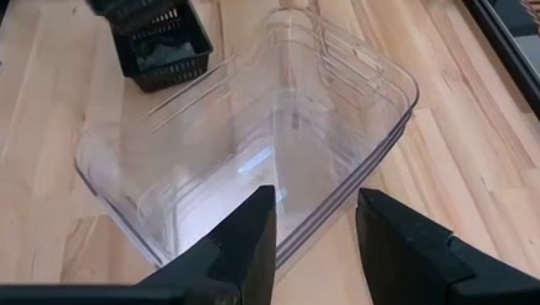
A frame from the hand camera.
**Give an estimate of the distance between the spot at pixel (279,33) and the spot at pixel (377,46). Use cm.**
22.5

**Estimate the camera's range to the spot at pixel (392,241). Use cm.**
8.0

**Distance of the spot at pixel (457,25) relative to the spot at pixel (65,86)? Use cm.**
59.6

